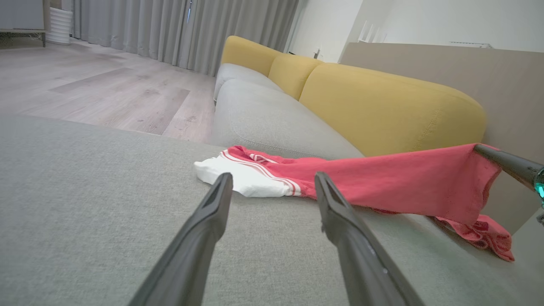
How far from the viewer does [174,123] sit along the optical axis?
1333mm

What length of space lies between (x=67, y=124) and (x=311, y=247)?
420 mm

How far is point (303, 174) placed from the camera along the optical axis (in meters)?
0.328

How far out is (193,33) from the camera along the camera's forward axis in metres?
2.998

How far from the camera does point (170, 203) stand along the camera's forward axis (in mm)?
227

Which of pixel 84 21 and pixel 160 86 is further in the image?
pixel 84 21

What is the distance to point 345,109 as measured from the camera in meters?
1.078

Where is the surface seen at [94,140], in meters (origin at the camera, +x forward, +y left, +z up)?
(0.298, 0.263, 0.033)

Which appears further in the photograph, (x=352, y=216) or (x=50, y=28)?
(x=50, y=28)

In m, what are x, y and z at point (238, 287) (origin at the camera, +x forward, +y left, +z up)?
(0.174, 0.028, -0.106)

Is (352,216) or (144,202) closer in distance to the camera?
(352,216)

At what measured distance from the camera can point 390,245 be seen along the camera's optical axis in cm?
28.2

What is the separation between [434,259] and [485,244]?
6.72 inches

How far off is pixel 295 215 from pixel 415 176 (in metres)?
0.179

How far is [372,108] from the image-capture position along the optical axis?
2.946 feet

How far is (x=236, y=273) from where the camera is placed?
0.183m

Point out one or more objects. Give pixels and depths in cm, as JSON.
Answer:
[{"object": "yellow backrest", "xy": [382, 106], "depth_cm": 85.3}, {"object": "raised red cloth", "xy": [403, 182], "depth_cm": 29.3}]

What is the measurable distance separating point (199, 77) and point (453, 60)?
9.155 feet
